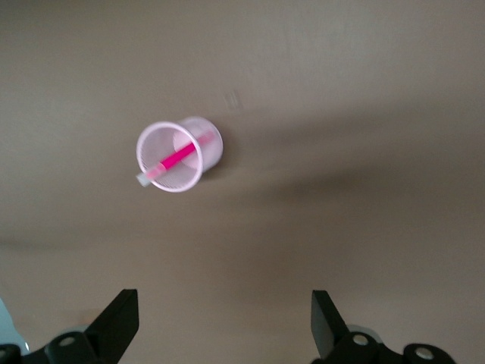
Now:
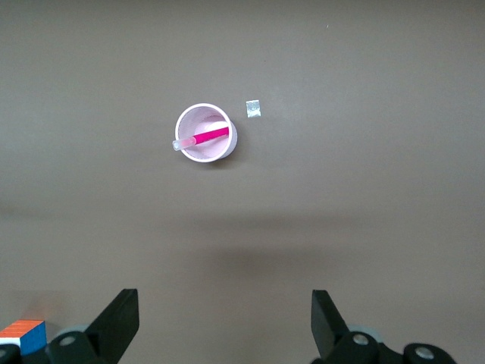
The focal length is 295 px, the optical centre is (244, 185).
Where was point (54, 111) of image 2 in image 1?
[34, 143]
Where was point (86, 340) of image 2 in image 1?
on the gripper
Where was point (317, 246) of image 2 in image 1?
[338, 250]
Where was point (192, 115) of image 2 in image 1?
[155, 135]
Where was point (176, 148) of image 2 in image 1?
[144, 182]
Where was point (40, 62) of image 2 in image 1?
[3, 94]
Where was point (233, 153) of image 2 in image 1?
[220, 161]
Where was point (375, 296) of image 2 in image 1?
[417, 299]
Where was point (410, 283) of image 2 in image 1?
[462, 283]
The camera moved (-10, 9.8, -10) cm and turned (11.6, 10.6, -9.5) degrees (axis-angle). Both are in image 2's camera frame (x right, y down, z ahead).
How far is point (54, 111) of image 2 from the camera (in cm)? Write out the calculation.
Same point in image 1: (34, 143)
Lens distortion: small
Corrected for the turn = (34, 143) rotated by (-11.6, -10.6, 9.5) degrees = (-48, 157)
Disparity in x = -48 - 54 = -102 px
Pixels from centre = -48 - 244 = -292 px
Depth = (focal length * move right - pixels from centre * move ahead) / disparity = (295 * (-10) - (-292) * (-10)) / (-102) = (-2950 - 2920) / (-102) = -5870 / (-102) = 57.5 cm
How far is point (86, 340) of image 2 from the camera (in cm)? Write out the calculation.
Same point in image 1: it moves with the camera, so can't triangulate
Depth by eye ~ 10.4 cm
